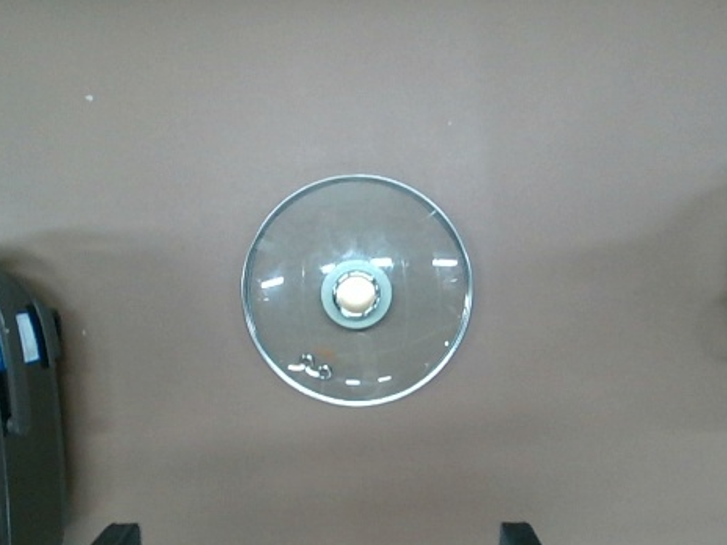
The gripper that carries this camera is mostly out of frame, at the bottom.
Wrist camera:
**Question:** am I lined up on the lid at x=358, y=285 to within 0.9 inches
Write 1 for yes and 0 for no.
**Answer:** 0

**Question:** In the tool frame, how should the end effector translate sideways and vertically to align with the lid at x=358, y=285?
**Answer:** 0.7 centimeters to the right, 4.6 centimeters up

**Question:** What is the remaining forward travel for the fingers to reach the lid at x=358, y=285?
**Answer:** Around 42.7 centimeters

